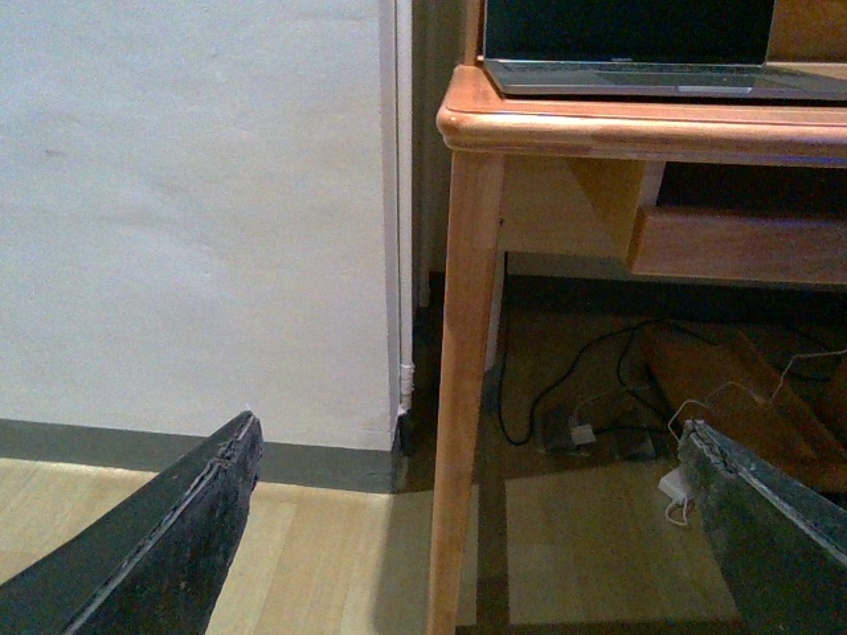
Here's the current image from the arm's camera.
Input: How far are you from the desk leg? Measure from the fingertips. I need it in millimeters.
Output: About 298 millimetres.
